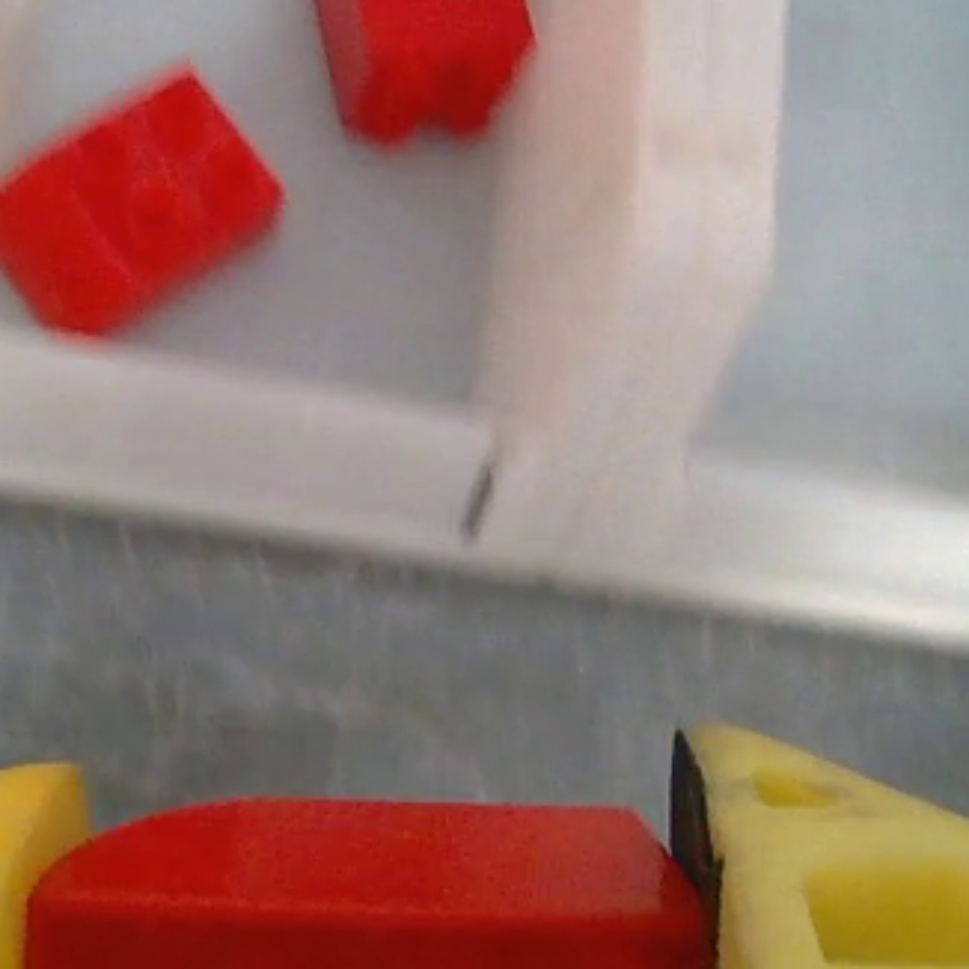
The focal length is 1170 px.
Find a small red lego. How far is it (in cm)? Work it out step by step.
Position in the image: (251, 940)
Endpoints: (25, 943), (708, 943)
Size in the image = 708 - 25 = 683 px
Physical size: about 3.9 cm
Depth = focal length * physical size / size in the image = 1170 * 3.9 / 683 = 6.7 cm
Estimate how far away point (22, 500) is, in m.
0.211
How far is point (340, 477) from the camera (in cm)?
18.4
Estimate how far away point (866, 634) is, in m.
0.236
